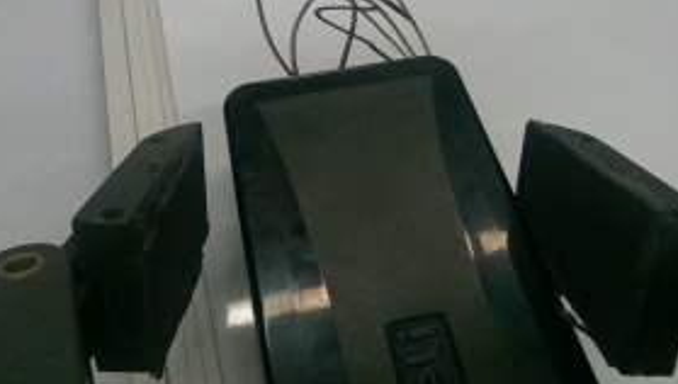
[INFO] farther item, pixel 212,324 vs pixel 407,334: pixel 212,324
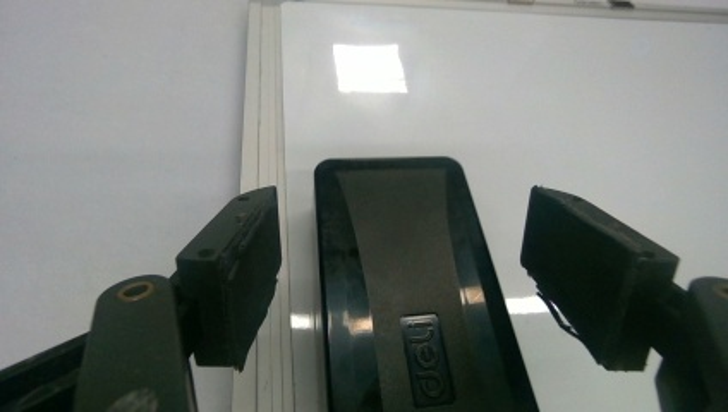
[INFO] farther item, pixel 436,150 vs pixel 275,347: pixel 436,150
